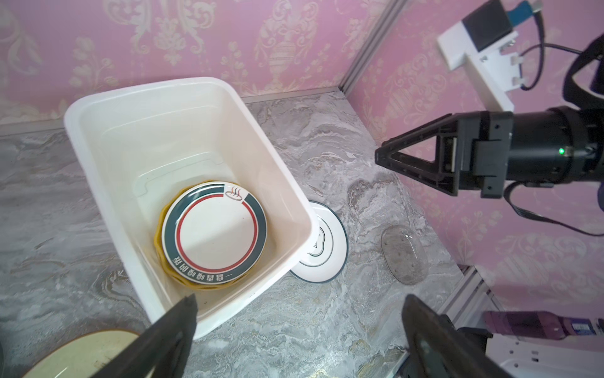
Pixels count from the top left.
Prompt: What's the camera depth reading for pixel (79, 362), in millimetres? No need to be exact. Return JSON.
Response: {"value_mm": 295}

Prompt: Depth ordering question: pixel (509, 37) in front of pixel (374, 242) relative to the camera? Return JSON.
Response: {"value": true}

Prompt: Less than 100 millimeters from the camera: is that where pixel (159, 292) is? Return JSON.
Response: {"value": false}

